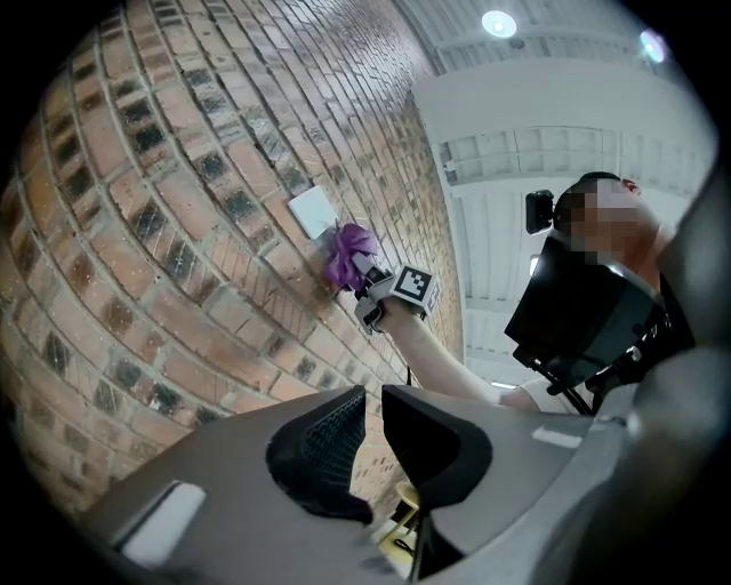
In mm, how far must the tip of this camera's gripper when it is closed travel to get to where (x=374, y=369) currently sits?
477

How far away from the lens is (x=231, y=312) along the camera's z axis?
0.233 meters

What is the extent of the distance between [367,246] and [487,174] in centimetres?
149.9

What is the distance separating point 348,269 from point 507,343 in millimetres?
3013

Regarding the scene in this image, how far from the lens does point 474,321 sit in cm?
229.2

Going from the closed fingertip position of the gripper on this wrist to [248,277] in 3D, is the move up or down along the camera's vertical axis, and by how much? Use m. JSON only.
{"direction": "up", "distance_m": 0.079}

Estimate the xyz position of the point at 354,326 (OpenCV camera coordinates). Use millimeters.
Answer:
(-35, 91, 460)

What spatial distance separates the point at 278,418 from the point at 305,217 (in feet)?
1.108

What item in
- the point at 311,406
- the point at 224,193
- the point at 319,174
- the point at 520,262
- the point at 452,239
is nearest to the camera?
the point at 311,406

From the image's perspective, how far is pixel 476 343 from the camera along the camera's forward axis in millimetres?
2603

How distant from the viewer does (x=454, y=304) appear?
139.8 cm

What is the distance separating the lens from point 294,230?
30.8cm

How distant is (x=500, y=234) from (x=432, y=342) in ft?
5.545

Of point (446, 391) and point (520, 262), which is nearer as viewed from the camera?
point (446, 391)

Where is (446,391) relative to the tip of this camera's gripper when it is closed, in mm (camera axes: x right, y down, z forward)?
(116, 103, 127)

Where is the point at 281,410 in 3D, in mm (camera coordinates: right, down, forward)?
(-42, 58, 69)

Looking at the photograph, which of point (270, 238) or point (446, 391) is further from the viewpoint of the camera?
point (270, 238)

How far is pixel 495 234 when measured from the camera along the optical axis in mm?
1385

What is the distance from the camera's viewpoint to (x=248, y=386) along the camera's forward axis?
0.252m

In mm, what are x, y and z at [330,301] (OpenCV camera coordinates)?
(-85, 20, 392)

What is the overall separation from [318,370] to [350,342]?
0.114 m

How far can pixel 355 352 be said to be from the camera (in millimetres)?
469

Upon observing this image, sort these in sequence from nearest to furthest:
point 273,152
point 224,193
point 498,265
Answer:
1. point 224,193
2. point 273,152
3. point 498,265

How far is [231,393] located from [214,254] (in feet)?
0.769

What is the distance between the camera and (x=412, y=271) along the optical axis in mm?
293

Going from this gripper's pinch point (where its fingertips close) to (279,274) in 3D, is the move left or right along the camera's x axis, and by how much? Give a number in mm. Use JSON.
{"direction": "left", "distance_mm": 169}

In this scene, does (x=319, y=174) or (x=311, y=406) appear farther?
(x=319, y=174)
